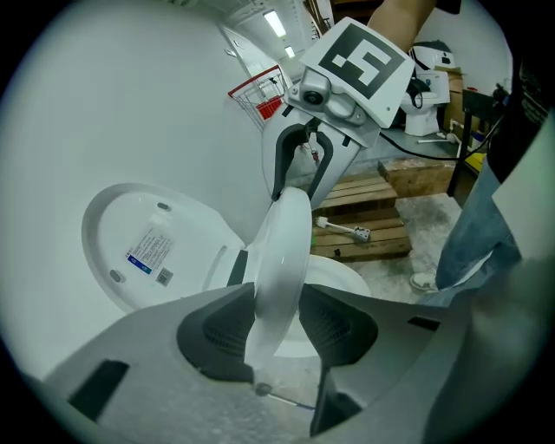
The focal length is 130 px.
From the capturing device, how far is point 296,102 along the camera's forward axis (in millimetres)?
105

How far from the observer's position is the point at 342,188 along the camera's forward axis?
3.228 ft

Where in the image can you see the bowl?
(340, 277)

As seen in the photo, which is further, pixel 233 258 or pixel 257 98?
pixel 257 98

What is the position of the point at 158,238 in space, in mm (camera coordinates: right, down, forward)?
(-392, 62, 339)

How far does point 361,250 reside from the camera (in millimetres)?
723

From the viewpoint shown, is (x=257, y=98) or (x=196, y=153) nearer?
(x=196, y=153)

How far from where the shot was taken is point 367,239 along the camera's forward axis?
27.93 inches

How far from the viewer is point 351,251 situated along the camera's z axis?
2.442ft

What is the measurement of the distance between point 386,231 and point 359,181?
45.2 centimetres

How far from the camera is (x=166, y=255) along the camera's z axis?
0.346 metres

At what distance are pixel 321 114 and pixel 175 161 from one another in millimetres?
631

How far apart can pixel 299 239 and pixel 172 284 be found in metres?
0.465

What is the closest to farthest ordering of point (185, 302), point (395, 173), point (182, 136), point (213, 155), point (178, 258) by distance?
point (185, 302)
point (178, 258)
point (182, 136)
point (213, 155)
point (395, 173)

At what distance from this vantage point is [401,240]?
2.086ft

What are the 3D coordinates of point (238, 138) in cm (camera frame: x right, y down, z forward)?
(-30.5, -61.7, 87.6)

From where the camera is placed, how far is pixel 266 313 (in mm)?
90

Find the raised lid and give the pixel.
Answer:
(147, 246)

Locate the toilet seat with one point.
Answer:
(286, 234)

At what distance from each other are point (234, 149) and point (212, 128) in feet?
0.684
